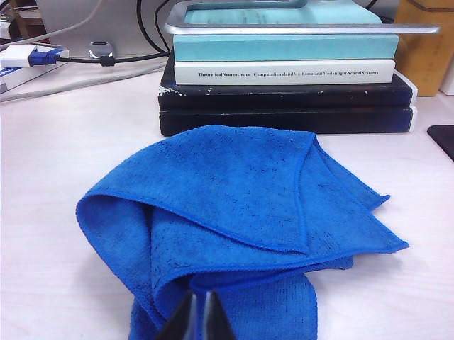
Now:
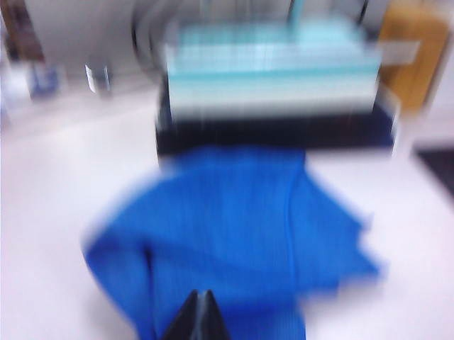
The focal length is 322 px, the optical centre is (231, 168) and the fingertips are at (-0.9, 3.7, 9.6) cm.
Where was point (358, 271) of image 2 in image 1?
[376, 247]
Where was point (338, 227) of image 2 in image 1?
[352, 203]
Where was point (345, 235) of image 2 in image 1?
[360, 211]
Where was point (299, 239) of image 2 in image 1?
[310, 212]
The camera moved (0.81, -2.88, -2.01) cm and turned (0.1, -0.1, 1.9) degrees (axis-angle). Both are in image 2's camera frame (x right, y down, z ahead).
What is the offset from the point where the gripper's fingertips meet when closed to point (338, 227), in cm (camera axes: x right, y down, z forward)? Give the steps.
Same point in image 1: (352, 203)
Lens distortion: small
Corrected for the turn = (352, 203) rotated by (-0.1, 0.1, -1.9) degrees = (354, 200)
Shift in y = 200 - 227 = -27 px
Pixels from centre = 200 - 168 = 32 px
Depth = (focal length · move down - pixels from centre · move ahead) / shift = (322 · (-2.88) - 32 · (-2.01)) / (-27) = (-927.36 - (-64.32)) / (-27) = -863.04 / (-27) = 32.0 cm
Right of the camera = (x - centre x) · depth / focal length = (338 - 231) · 32.0 / 322 = 10.6 cm
Down from the camera = (y - centre y) · depth / focal length = (227 - 168) · 32.0 / 322 = 5.9 cm
Offset = (right, down, depth) - fingertips = (10.6, 5.9, 32.0) - (-0.9, 3.7, 9.6) = (11.5, 2.2, 22.4) cm
Between the fingers? no
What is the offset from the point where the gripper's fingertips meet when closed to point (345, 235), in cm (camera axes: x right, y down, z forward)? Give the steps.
Same point in image 1: (360, 211)
Lens distortion: small
Corrected for the turn = (360, 211) rotated by (-0.1, 0.1, -1.9) degrees = (362, 207)
Shift in y = 207 - 235 = -28 px
Pixels from centre = 207 - 168 = 39 px
Depth = (focal length · move down - pixels from centre · move ahead) / shift = (322 · (-2.88) - 39 · (-2.01)) / (-28) = (-927.36 - (-78.39)) / (-28) = -848.97 / (-28) = 30.3 cm
Right of the camera = (x - centre x) · depth / focal length = (345 - 231) · 30.3 / 322 = 10.7 cm
Down from the camera = (y - centre y) · depth / focal length = (235 - 168) · 30.3 / 322 = 6.3 cm
Offset = (right, down, depth) - fingertips = (10.7, 6.3, 30.3) - (-0.9, 3.7, 9.6) = (11.6, 2.6, 20.7) cm
Between the fingers? no
